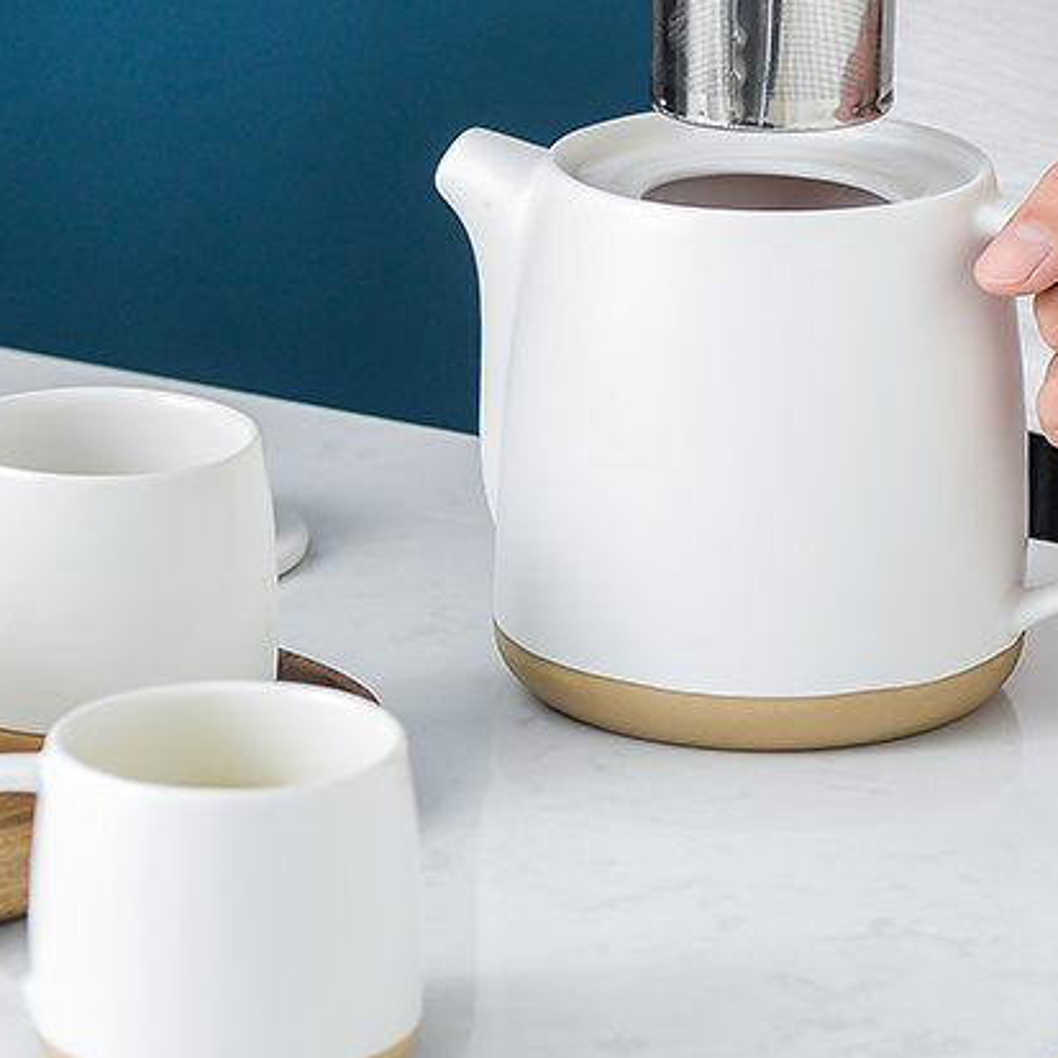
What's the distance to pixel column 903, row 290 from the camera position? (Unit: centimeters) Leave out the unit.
107.0
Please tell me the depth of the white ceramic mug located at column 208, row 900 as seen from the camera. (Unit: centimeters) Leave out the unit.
88.5
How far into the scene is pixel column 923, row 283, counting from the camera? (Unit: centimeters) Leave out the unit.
107.3
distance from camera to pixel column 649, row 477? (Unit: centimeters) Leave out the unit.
107.8
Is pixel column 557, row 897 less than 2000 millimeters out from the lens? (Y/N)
Y
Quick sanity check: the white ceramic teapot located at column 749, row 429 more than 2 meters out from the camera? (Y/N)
N
